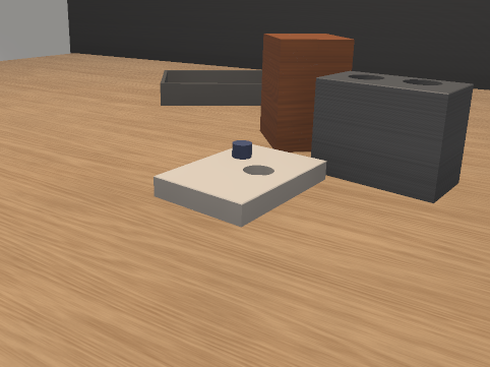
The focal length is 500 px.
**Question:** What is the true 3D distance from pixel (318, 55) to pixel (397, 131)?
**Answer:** 10.1 cm

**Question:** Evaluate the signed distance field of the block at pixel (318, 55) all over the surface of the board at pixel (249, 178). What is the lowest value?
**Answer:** 3.1 cm

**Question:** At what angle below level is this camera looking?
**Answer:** 21 degrees

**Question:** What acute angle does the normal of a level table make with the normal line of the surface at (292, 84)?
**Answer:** 90 degrees

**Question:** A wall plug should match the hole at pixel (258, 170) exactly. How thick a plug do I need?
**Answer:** 2.0 cm

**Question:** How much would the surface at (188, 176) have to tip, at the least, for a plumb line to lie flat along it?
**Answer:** 90 degrees

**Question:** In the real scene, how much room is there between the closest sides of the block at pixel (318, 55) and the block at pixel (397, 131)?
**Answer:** 1.3 cm

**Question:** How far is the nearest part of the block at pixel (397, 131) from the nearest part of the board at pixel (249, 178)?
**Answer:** 0.8 cm

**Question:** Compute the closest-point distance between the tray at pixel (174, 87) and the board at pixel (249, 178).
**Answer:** 20.4 cm

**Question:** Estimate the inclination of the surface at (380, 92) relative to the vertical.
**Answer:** 1 degree

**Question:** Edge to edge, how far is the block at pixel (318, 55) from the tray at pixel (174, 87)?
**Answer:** 11.5 cm

